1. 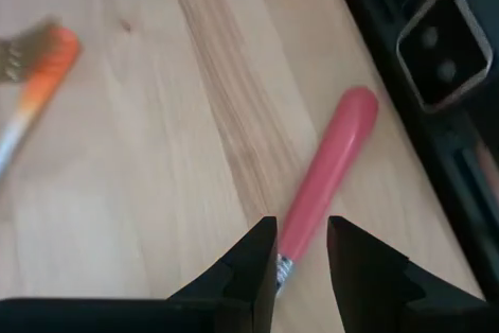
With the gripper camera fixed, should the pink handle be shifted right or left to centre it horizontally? left
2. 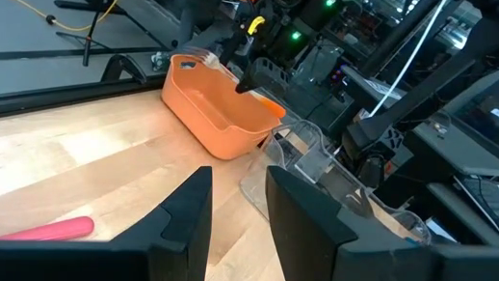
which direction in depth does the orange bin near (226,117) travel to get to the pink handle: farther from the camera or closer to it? closer
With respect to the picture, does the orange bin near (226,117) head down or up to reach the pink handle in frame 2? down
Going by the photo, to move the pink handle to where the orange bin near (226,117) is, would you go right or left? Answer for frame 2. right
